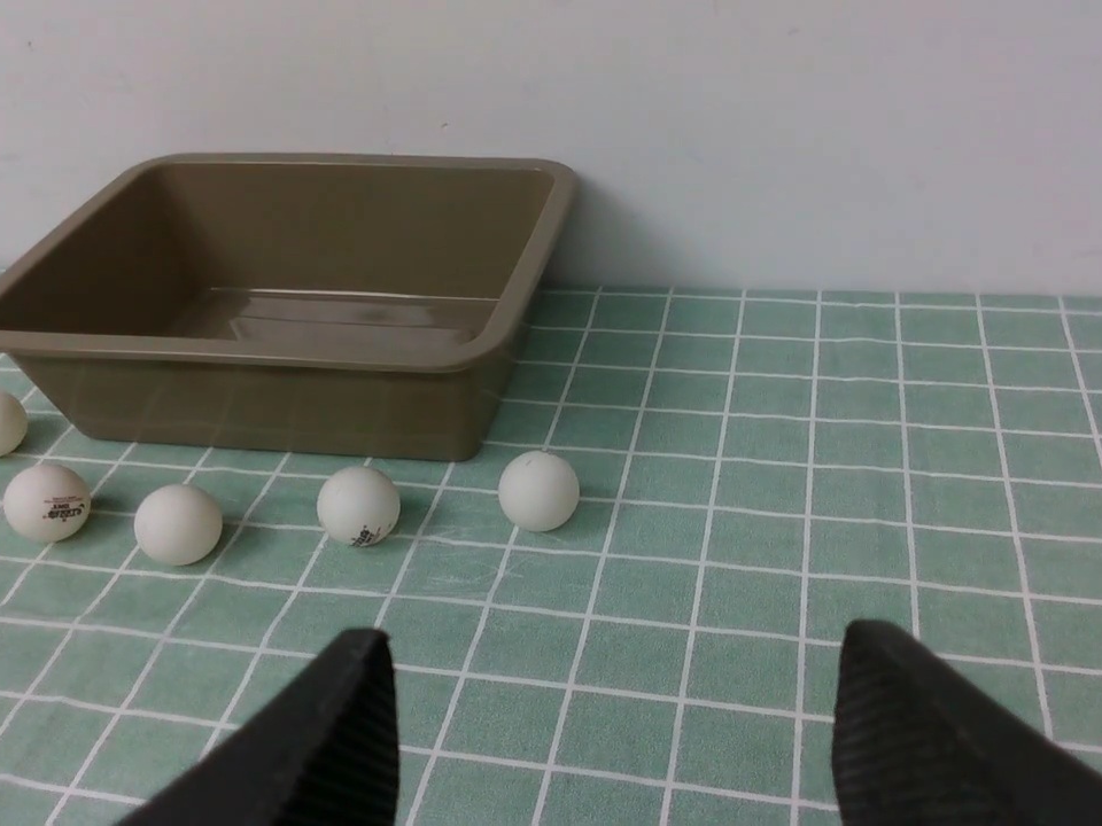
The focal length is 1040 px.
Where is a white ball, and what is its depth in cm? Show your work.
Pixel: (538, 489)
Opposite edges: (498, 491), (579, 491)
Apparent size = 579 - 498 = 81 px
Physical size ≈ 3.9 cm
Depth = focal length · physical size / apparent size = 1040 · 3.9 / 81 = 50.1 cm
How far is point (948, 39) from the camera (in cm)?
56.5
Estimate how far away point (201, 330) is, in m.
0.699
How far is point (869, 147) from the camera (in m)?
0.613
